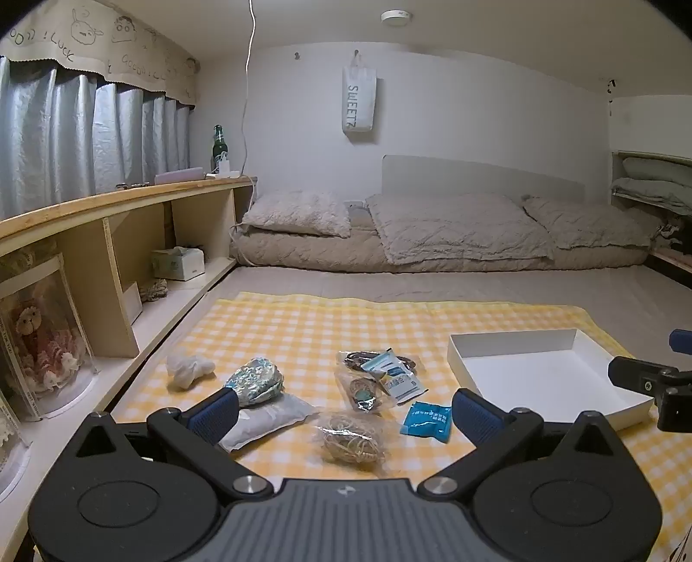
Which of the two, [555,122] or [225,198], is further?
[555,122]

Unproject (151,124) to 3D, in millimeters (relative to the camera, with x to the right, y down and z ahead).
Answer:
(-721, -711, 888)

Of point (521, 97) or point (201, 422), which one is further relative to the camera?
point (521, 97)

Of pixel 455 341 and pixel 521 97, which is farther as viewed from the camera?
pixel 521 97

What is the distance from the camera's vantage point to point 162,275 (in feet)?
2.913

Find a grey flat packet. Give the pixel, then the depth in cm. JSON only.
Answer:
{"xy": [266, 422], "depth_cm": 38.6}

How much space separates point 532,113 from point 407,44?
0.706 metres

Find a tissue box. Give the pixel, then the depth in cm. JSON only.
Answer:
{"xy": [180, 263], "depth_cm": 84.2}

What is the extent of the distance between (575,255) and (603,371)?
0.862m

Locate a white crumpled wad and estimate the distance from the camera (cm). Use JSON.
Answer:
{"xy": [188, 368], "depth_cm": 44.9}

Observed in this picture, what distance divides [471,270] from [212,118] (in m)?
1.294

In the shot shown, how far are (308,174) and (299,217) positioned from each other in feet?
1.276

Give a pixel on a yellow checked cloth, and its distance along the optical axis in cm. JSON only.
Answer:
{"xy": [303, 329], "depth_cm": 68.8}

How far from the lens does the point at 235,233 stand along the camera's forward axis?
1067 millimetres

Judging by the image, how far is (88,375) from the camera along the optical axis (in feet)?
1.327

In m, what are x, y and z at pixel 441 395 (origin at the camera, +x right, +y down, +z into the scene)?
(0.155, 0.128, 0.492)

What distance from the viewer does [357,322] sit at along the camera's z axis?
0.737 m

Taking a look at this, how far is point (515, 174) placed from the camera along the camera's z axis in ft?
4.366

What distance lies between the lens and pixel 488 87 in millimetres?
1145

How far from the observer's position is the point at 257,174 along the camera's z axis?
4.319 feet

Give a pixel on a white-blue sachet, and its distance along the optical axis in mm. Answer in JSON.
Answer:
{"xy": [396, 378], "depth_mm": 502}

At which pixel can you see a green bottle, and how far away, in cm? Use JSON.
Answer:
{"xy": [219, 147], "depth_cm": 118.2}

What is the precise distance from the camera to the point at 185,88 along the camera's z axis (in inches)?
40.01
